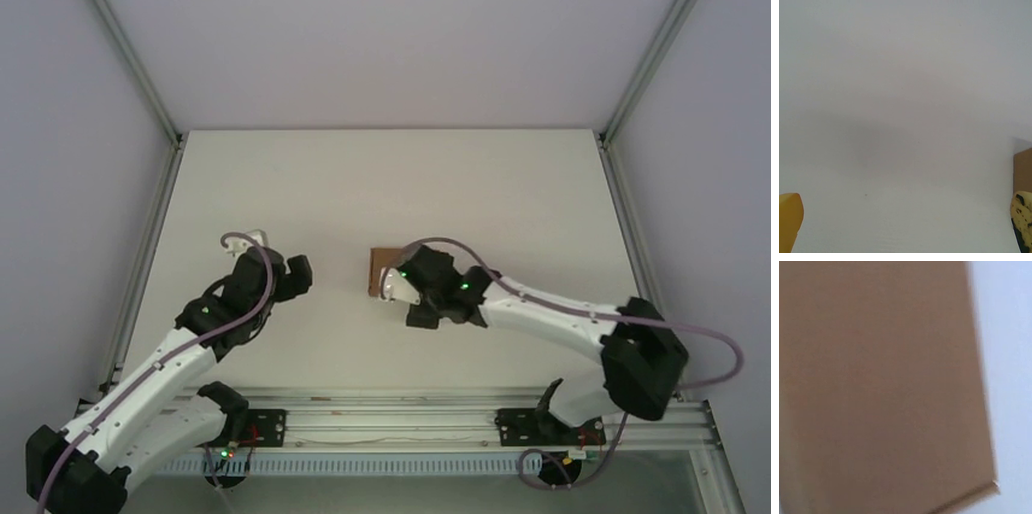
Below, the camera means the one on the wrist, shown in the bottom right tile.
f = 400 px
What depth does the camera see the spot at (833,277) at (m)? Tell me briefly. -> The spot at (833,277) is at a depth of 0.151 m.
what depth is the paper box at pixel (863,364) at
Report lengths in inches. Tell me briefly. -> The camera is separated from the paper box at pixel (863,364) by 6.2 in.
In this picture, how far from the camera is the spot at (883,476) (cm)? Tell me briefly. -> Looking through the camera, the spot at (883,476) is about 16.4 cm away.
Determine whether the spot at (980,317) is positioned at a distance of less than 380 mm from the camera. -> Yes
